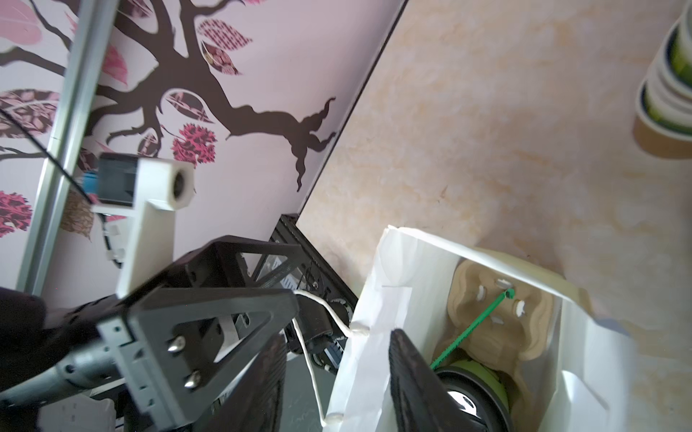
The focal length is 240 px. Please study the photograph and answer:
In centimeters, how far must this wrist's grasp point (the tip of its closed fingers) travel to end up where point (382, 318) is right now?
10.6

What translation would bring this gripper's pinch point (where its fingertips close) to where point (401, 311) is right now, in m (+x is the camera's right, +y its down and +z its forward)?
(0.056, 0.034, 0.110)

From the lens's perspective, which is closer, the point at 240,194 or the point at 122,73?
the point at 122,73

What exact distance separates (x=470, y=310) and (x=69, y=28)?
2.110 feet

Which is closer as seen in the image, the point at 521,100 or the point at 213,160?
the point at 521,100

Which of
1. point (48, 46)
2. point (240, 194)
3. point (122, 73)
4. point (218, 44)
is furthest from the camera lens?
point (240, 194)

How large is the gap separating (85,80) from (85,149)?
108 millimetres

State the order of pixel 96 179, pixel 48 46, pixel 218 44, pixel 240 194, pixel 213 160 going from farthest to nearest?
1. pixel 240 194
2. pixel 213 160
3. pixel 218 44
4. pixel 48 46
5. pixel 96 179

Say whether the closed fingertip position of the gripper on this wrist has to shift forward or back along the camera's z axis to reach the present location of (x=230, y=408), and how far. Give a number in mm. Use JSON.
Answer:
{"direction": "back", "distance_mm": 34}

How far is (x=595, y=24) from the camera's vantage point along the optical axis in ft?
1.070

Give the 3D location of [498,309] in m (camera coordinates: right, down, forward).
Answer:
(0.222, 0.133, 0.329)

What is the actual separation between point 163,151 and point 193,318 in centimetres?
42.9

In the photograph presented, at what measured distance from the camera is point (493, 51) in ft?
1.324

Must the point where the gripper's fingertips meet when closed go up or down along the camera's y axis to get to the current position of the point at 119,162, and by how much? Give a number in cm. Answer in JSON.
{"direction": "up", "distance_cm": 7.5}

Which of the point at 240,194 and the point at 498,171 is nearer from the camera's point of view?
the point at 498,171

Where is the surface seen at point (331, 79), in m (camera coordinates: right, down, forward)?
(-0.010, -0.287, 0.593)

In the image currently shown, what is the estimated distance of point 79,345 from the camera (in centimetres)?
15.6

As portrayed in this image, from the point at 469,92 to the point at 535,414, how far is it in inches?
16.84

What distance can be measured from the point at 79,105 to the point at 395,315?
0.479 meters

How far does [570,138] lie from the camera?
1.057 ft

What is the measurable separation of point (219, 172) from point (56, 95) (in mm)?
248

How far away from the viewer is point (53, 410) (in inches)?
8.16

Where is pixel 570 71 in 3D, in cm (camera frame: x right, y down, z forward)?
(32.5, -17.3, 33.4)

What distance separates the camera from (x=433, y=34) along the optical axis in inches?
19.01

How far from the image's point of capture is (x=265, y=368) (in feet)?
0.241

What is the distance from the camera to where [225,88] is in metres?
0.464

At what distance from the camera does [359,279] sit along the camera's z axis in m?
0.491
